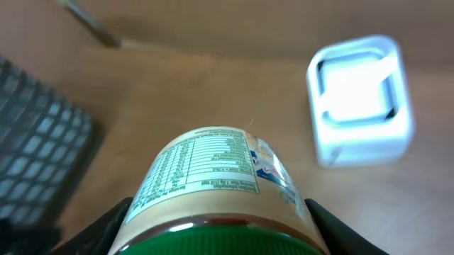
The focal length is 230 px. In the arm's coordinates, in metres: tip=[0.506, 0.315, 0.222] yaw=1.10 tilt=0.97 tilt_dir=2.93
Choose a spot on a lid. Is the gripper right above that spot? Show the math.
Lid: pixel (211, 240)
Where the gripper would land: (224, 210)
Error right in the image ~ 0.010 m, after correcting for the viewing angle (in raw pixels, the point is left of the landing spot)
Error up in the image ~ -0.013 m
Image right, in the arm's axes = (cos(yaw), sin(yaw)) = (cos(1.10), sin(1.10)) = (0.454, 0.891)
Image up, in the arm's axes = (-sin(yaw), cos(yaw)) = (-0.891, 0.454)
Move = error right * image right + error up * image up = 0.010 * (0.454, 0.891) + (-0.013) * (-0.891, 0.454) = (0.016, 0.003) m
New position = tip + move = (0.506, 0.315) + (0.016, 0.003) = (0.522, 0.318) m
Length of the move = sqrt(0.016**2 + 0.003**2) = 0.016 m
Lined up (within 0.02 m)? 0.016 < 0.02, so yes
